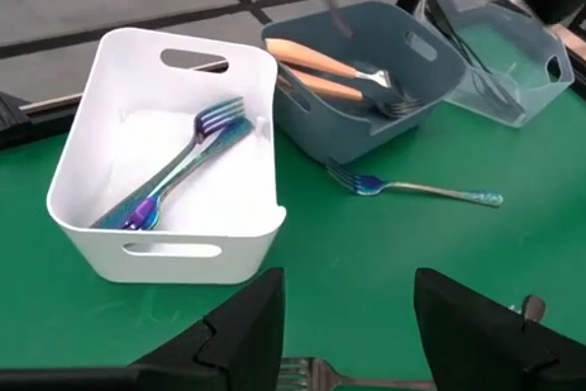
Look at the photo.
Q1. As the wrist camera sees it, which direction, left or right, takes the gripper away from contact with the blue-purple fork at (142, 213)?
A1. right

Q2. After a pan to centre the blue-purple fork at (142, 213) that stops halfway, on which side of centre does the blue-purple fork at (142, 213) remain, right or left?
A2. left

